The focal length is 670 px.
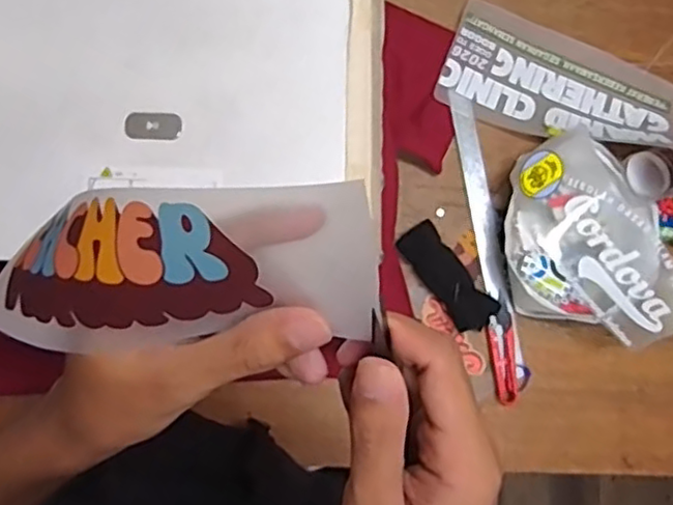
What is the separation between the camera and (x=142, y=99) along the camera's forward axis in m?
0.570

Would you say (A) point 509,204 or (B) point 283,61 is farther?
(A) point 509,204

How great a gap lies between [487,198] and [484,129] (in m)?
0.082

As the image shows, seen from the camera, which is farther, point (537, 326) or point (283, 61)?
point (537, 326)

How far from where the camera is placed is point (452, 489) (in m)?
0.244

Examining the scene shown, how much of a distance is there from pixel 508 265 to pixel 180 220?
58.5 cm

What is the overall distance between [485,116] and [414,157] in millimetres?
100

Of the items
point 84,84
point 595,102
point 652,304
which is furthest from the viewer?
point 595,102

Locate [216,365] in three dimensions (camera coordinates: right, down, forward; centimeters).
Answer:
(-4.4, 4.0, 24.3)

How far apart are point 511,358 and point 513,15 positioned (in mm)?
400

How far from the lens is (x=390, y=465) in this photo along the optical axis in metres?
0.248

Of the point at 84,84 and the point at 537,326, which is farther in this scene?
the point at 537,326

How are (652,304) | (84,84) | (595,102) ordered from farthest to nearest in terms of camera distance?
(595,102), (652,304), (84,84)

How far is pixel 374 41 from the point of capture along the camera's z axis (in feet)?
2.007

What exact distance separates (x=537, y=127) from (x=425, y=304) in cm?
24.8

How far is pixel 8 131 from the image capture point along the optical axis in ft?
1.828

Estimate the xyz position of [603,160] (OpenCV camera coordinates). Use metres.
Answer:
(0.297, -0.107, 0.763)

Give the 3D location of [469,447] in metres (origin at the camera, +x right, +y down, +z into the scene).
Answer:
(0.046, 0.067, 0.246)

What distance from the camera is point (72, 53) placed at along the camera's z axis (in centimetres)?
56.9

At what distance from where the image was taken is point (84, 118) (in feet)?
1.849

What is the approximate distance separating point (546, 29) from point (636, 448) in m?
0.487

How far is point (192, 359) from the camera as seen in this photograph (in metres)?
0.245

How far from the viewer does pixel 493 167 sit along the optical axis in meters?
0.783
